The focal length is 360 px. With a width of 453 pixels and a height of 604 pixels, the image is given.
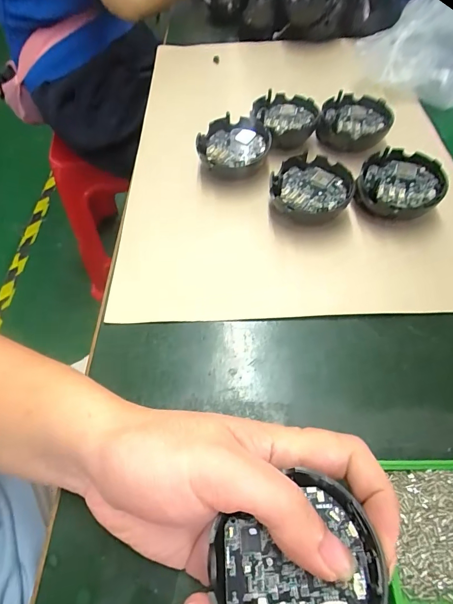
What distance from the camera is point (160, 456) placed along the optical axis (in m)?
0.153

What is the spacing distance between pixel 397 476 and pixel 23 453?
0.664ft

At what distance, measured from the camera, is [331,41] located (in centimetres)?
51.9

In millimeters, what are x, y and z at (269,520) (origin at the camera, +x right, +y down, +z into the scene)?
(18, 88, 146)

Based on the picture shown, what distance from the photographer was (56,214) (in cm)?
143.4

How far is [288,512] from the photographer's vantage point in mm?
145

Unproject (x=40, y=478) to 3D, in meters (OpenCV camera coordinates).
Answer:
(-0.103, 0.097, 0.200)

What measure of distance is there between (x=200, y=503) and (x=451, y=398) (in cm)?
18.4

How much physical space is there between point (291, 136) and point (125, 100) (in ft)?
1.451

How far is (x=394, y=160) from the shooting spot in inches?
13.04

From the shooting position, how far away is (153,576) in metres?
0.193

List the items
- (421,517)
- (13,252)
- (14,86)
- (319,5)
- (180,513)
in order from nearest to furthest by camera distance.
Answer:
(180,513) → (421,517) → (319,5) → (14,86) → (13,252)

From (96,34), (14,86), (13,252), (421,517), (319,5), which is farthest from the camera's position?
(13,252)

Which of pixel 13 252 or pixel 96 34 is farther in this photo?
pixel 13 252

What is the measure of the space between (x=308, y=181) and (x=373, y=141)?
100 millimetres

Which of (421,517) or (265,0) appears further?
(265,0)

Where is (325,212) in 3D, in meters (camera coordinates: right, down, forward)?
(0.082, -0.073, 0.298)

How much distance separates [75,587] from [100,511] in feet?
0.157

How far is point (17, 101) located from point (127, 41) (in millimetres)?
259

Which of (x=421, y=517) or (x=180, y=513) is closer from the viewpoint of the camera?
(x=180, y=513)

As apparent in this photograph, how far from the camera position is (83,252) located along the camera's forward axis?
1044mm

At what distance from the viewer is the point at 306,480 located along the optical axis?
174 millimetres

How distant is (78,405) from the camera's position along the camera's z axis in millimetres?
190
